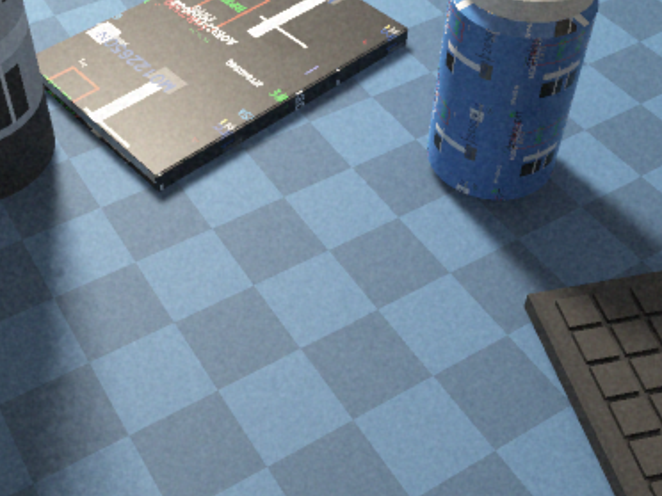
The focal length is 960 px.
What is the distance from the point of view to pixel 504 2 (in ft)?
1.416

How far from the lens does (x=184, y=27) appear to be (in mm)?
601

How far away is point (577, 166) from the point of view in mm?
548

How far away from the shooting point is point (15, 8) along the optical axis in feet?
1.509

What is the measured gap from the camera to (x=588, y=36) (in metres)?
0.457

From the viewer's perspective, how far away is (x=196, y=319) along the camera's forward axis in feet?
1.540
